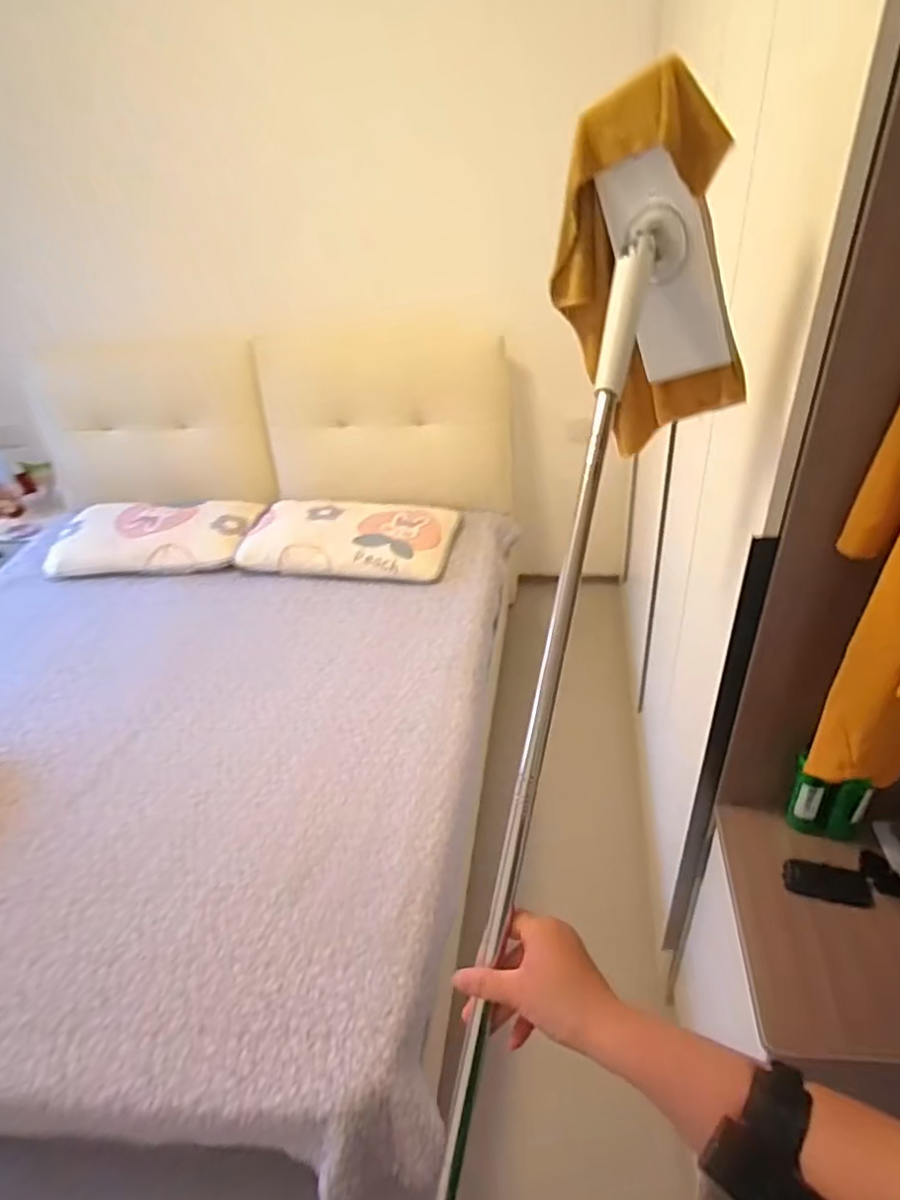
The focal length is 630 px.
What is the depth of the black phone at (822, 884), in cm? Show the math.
Edge pixels: (781, 874), (873, 894)
Real size across the line of sight ≈ 13.5 cm
Size in pixels = √((873 − 781)² + (894 − 874)²) = 94 px
Distance from the camera = focal length × real size / size in pixels = 630 × 13.5 / 94 = 90.5 cm
